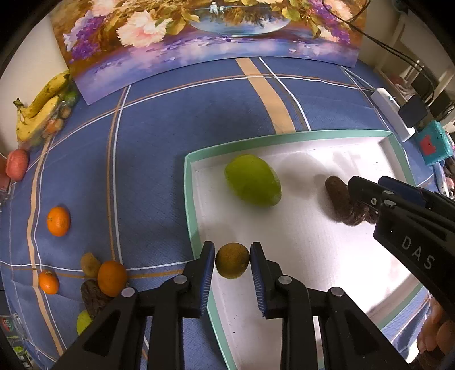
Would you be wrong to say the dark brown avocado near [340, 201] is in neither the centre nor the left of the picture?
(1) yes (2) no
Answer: 2
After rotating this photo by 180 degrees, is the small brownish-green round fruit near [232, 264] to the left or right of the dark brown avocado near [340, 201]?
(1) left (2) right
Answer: 2
